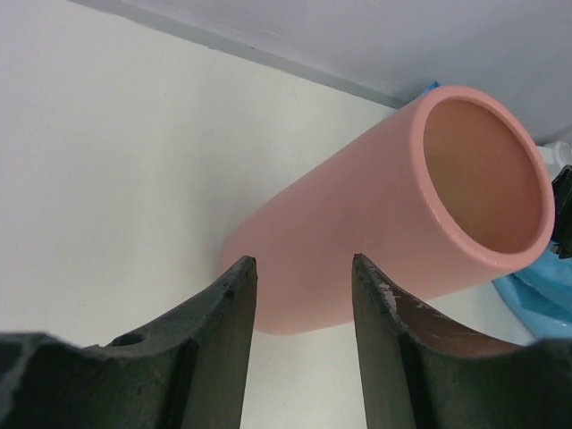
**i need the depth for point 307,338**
40 centimeters

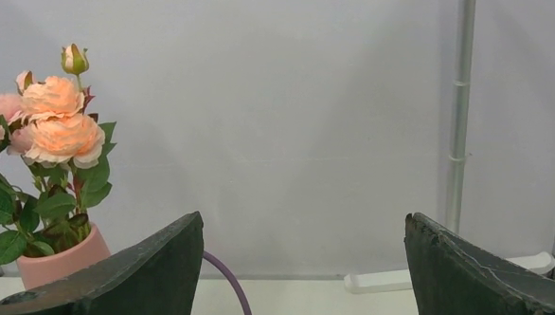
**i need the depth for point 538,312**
6 centimeters

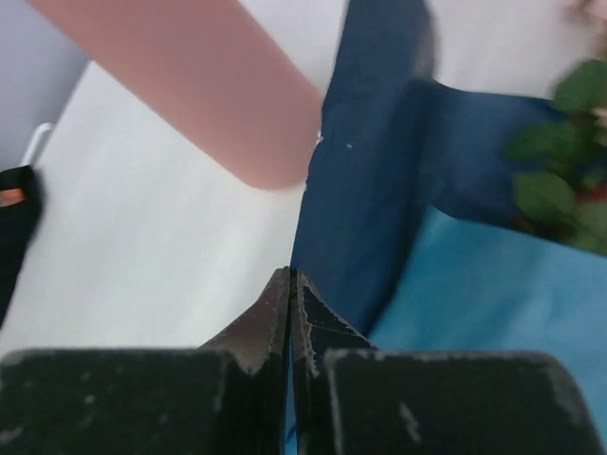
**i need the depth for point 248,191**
45 centimeters

